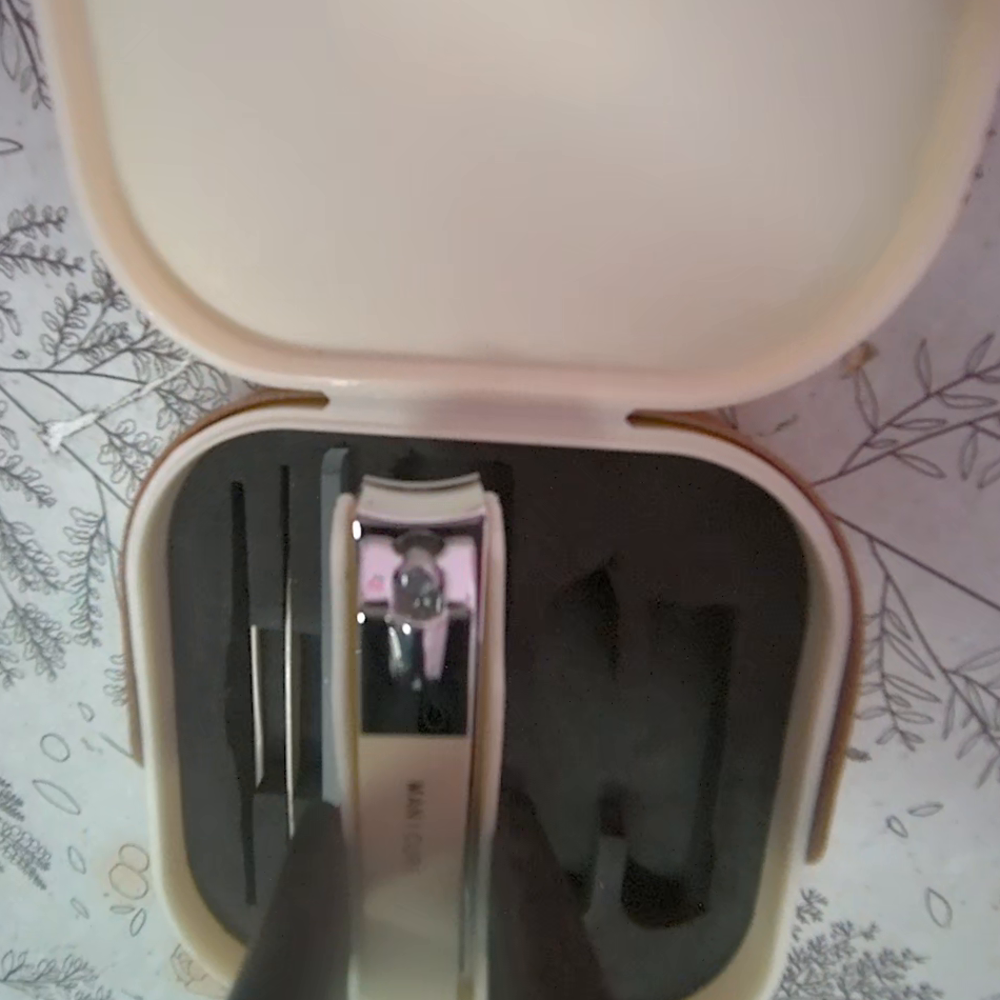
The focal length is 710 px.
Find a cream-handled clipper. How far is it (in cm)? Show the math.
Position in the image: (417, 539)
Endpoints: (342, 781), (497, 781)
Span in pixels = 497 - 342 = 155 px
Real span: about 1.9 cm
Depth = focal length * real span / span in pixels = 710 * 1.9 / 155 = 8.7 cm
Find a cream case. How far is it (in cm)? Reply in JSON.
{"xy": [522, 118], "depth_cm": 7.2}
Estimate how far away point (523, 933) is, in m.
0.07
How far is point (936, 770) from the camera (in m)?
0.12
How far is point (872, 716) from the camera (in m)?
0.12
